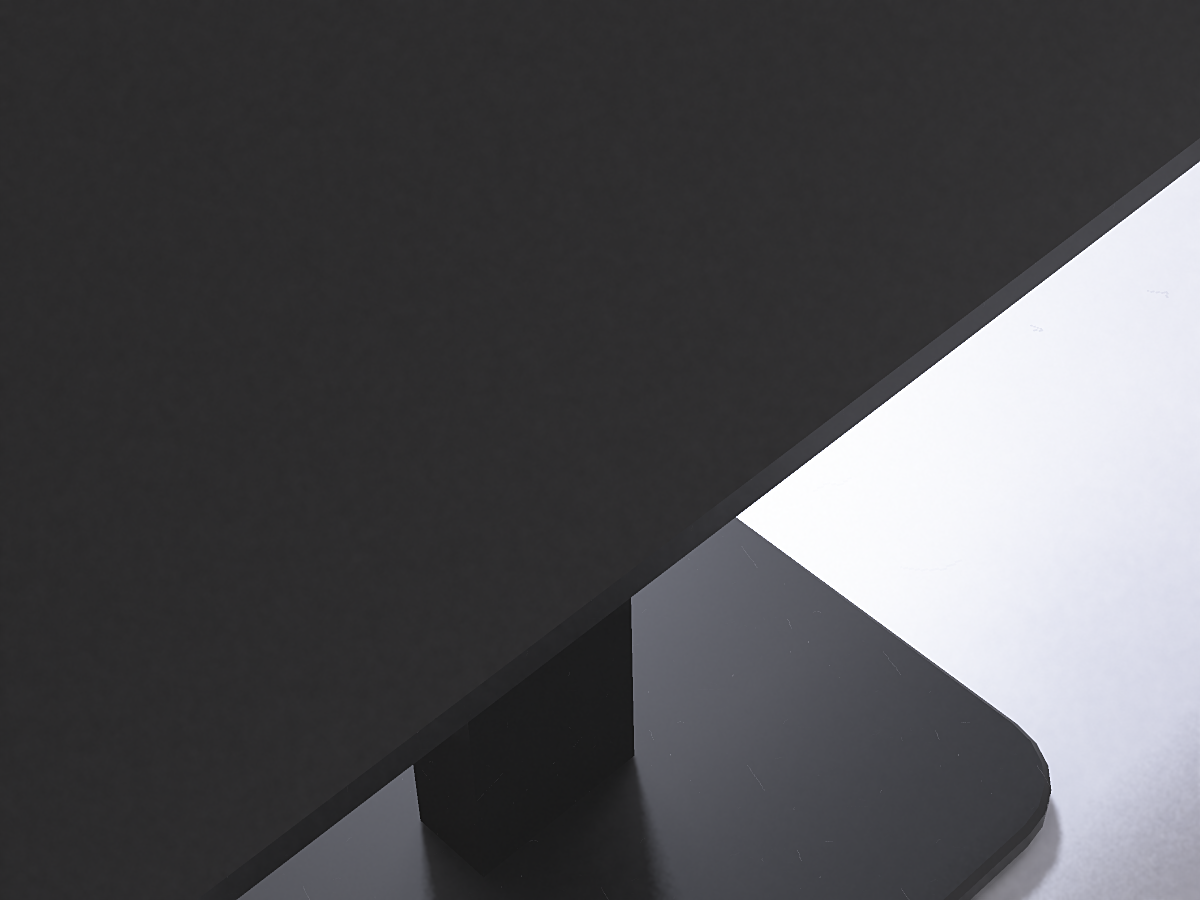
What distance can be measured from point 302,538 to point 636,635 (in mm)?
224

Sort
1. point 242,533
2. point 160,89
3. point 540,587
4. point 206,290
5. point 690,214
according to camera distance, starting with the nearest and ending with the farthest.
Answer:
point 160,89
point 206,290
point 242,533
point 690,214
point 540,587

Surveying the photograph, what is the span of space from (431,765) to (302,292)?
0.212 metres

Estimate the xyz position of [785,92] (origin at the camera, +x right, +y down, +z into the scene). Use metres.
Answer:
(0.040, -0.076, 0.538)

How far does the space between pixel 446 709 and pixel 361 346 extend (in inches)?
4.91

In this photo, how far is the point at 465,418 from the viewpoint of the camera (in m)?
0.517

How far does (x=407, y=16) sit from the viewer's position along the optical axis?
437 mm

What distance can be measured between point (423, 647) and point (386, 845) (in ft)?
0.414

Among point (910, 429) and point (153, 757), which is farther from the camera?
point (910, 429)

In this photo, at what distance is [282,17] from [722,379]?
0.641 feet

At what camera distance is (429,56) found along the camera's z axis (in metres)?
0.447

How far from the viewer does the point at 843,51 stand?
1.789ft

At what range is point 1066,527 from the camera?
74.5 centimetres

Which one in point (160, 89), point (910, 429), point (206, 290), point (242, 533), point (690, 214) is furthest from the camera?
point (910, 429)

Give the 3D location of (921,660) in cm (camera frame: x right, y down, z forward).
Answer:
(8.9, 5.9, 70.0)

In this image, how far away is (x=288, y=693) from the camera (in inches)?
20.63

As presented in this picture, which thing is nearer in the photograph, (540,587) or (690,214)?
(690,214)

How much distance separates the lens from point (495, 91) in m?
0.466

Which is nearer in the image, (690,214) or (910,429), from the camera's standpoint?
(690,214)

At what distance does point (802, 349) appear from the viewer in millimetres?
604

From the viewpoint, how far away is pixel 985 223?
638mm

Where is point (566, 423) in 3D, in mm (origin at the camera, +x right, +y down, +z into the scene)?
(-7, -6, 546)

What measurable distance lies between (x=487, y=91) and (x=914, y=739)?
0.282 meters
